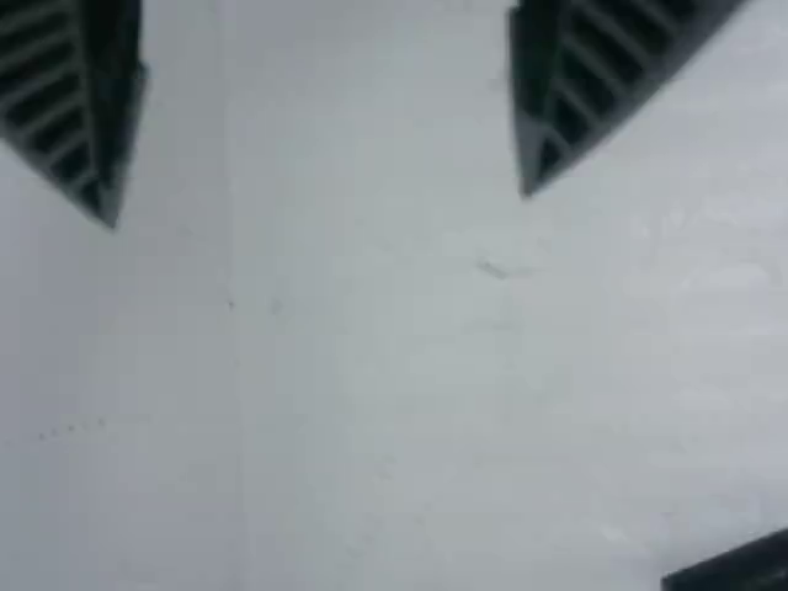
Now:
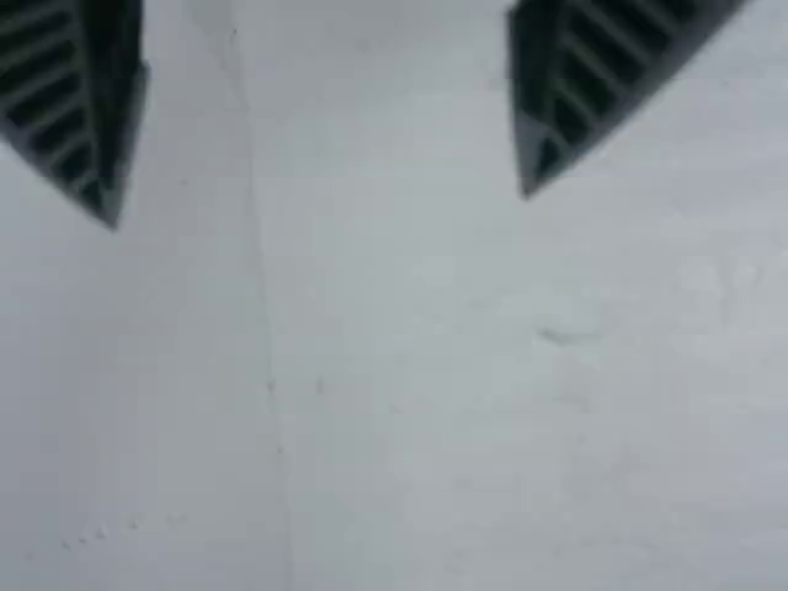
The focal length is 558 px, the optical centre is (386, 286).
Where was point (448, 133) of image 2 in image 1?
[488, 180]
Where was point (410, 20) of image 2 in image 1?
[460, 77]
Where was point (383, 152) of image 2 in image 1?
[426, 193]
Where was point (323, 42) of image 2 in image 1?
[379, 92]
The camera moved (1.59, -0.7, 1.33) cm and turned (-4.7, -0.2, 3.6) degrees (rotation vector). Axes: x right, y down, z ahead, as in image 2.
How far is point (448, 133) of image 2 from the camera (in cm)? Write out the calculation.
Match in image 1: (488, 180)
Lens distortion: small
Corrected for the turn = (488, 180) rotated by (4.7, 0.2, -3.6) degrees = (484, 125)
Shift in x = 484 − 448 = 36 px
Pixels from centre = 484 − 386 = 98 px
Depth = (focal length × move right − pixels from centre × move ahead) / shift = (558 × 1.59 − 98 × 1.33) / 36 = (887.22 − 130.34) / 36 = 756.88 / 36 = 21.0 cm
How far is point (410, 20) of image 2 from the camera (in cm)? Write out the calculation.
Match in image 1: (460, 77)
Lens distortion: small
Corrected for the turn = (460, 77) rotated by (4.7, 0.2, -3.6) degrees = (449, 18)
Shift in x = 449 − 410 = 39 px
Pixels from centre = 449 − 386 = 63 px
Depth = (focal length × move right − pixels from centre × move ahead) / shift = (558 × 1.59 − 63 × 1.33) / 39 = (887.22 − 83.79) / 39 = 803.43 / 39 = 20.6 cm
